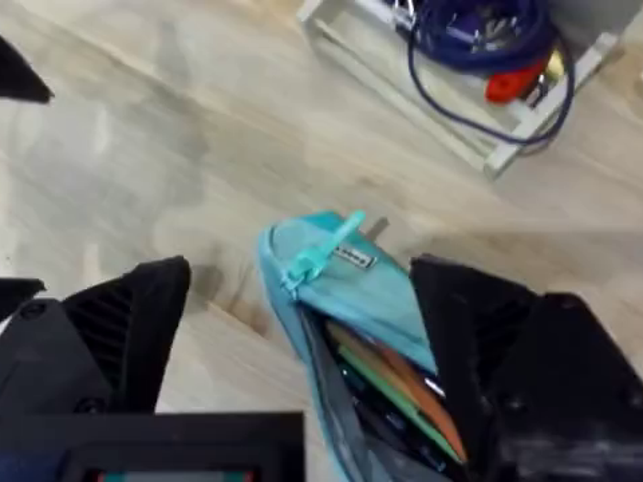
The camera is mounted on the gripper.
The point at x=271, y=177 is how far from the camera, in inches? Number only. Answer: 15.5
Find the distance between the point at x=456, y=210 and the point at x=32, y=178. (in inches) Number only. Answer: 14.9
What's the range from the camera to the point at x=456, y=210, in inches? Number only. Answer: 14.2
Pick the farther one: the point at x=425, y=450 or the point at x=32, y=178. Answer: point at x=32, y=178
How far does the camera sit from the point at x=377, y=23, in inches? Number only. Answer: 14.0
